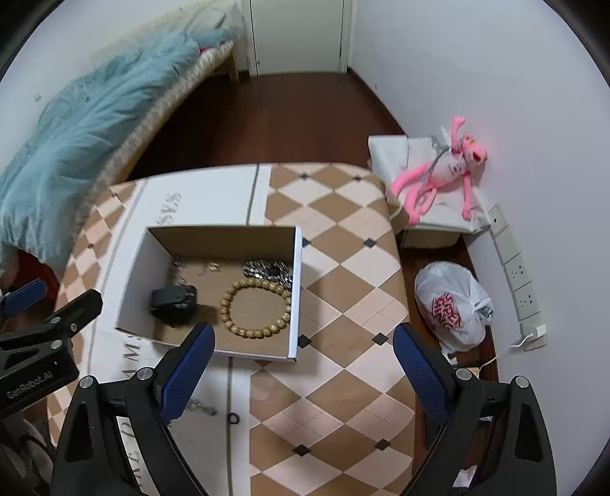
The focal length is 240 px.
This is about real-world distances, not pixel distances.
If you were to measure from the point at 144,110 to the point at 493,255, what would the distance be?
120.8 centimetres

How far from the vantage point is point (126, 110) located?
42.5cm

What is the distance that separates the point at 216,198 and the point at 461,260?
819mm

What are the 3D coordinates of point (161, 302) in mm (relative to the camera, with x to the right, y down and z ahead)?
(-141, 43, 200)

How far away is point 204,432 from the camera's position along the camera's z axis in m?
0.18

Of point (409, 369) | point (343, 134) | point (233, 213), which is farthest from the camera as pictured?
point (343, 134)

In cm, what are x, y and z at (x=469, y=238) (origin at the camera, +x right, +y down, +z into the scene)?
(59.3, -7.4, 68.5)

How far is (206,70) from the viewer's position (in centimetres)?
91.4

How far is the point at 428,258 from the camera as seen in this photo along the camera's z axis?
77.0 centimetres

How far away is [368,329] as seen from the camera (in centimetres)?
24.0

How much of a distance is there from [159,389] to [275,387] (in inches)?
6.99

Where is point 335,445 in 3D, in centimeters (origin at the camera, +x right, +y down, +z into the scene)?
(3.2, 18.7, 18.1)

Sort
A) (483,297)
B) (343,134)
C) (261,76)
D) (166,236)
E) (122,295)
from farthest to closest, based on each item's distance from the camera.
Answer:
(261,76) > (343,134) > (483,297) > (166,236) > (122,295)

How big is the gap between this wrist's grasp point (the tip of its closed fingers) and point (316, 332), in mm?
119

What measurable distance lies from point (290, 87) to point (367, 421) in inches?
79.95

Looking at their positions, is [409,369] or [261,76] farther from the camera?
[261,76]

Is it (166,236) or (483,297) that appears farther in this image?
(483,297)

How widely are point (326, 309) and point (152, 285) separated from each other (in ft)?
0.67

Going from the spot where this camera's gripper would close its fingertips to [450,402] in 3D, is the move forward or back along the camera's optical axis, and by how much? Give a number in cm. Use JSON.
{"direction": "back", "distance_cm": 7.4}

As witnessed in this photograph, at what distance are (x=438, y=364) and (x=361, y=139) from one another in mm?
1290

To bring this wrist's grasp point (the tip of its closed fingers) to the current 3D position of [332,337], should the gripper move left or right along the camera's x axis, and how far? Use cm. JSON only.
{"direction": "right", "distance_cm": 2.9}

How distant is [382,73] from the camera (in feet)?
3.60

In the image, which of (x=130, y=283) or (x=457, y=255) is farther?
(x=457, y=255)

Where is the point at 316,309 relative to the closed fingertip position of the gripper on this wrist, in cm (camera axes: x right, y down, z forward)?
(1.3, 1.8, 12.3)

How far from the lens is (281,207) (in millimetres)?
320

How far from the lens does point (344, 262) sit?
0.28 m

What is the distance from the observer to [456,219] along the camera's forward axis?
62.5 cm
